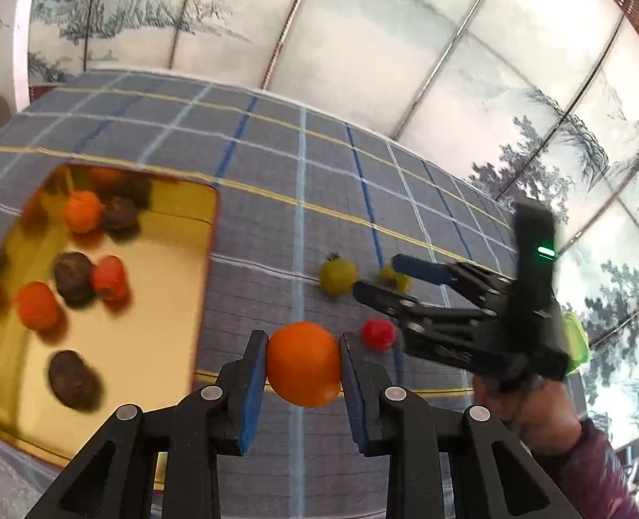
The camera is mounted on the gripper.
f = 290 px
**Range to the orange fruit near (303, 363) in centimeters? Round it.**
10 centimetres.

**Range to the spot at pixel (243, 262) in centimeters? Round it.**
26 centimetres.

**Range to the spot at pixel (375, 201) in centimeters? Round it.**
42 centimetres.

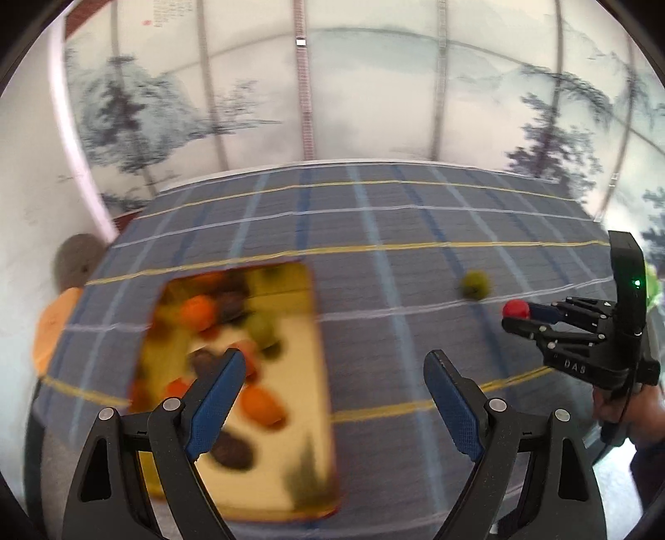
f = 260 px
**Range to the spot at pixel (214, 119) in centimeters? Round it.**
91 centimetres.

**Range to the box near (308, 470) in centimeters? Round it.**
17 centimetres.

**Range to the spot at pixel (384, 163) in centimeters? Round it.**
59 centimetres.

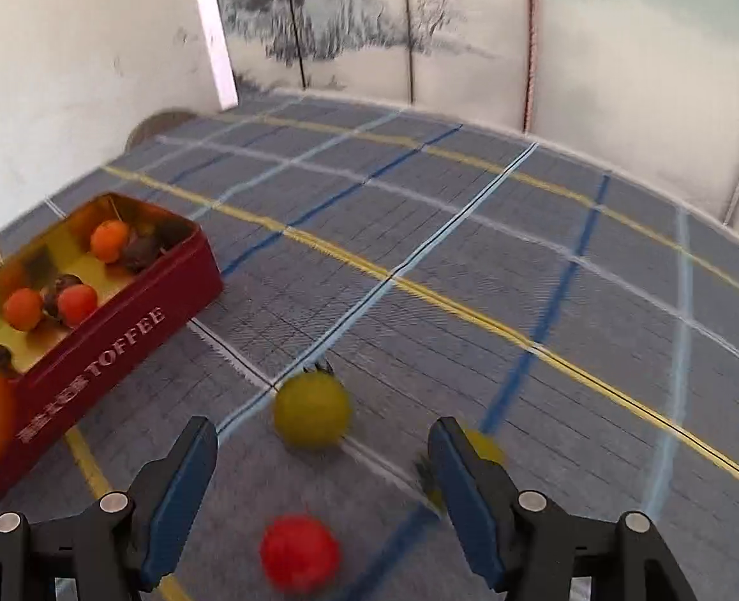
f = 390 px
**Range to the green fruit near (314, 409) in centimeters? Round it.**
16 centimetres.

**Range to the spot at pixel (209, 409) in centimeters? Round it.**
19 centimetres.

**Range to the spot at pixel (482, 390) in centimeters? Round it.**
20 centimetres.

